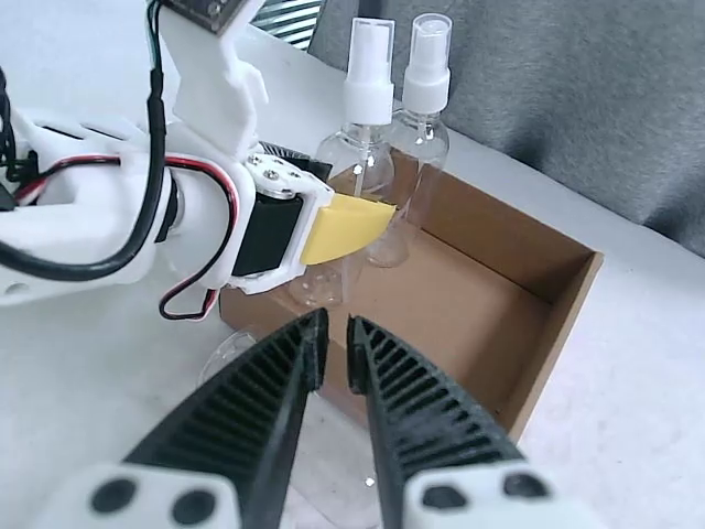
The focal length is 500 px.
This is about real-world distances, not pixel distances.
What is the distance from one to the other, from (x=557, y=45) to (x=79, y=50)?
0.45 meters

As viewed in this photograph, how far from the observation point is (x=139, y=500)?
6.9 centimetres

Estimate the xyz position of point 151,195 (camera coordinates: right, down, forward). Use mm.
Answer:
(-60, -20, 142)

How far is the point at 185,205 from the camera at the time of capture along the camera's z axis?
0.16 m

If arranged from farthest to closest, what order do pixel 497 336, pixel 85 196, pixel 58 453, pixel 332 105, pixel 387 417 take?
pixel 332 105
pixel 497 336
pixel 58 453
pixel 85 196
pixel 387 417

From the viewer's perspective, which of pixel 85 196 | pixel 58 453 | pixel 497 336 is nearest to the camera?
pixel 85 196

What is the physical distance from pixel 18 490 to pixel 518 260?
0.30 metres

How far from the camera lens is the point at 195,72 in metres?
0.15

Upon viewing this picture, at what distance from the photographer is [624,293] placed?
15.61 inches

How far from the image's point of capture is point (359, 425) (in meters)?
0.26

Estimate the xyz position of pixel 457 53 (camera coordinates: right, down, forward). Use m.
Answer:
(0.088, -0.193, 0.456)

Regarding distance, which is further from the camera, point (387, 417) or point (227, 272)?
point (227, 272)

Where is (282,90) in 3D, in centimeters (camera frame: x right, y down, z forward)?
(-8.5, -18.6, 53.1)

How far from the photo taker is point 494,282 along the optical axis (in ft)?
1.18

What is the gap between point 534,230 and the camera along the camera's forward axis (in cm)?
31.8

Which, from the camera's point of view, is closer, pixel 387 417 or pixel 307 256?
pixel 387 417

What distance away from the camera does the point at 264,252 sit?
17.5 centimetres

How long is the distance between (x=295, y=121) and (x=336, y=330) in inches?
10.53

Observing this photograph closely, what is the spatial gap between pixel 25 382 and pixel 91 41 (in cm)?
41.0

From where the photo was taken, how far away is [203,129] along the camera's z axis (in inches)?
6.34

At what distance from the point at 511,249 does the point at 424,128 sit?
4.40 inches

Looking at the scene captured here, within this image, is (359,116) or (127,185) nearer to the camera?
(127,185)

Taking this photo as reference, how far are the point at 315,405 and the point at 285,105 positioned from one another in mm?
347
